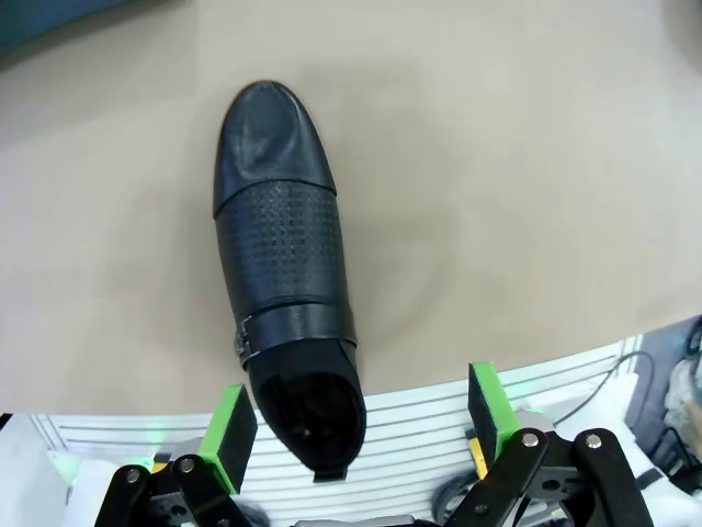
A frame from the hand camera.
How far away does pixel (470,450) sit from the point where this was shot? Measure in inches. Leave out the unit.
23.1
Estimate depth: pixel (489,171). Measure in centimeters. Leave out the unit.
28.7
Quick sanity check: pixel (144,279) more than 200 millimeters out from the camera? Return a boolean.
true
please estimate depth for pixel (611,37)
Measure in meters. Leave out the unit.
0.252
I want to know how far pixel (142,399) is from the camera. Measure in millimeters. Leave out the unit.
327
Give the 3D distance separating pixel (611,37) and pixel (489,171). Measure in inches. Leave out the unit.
7.1
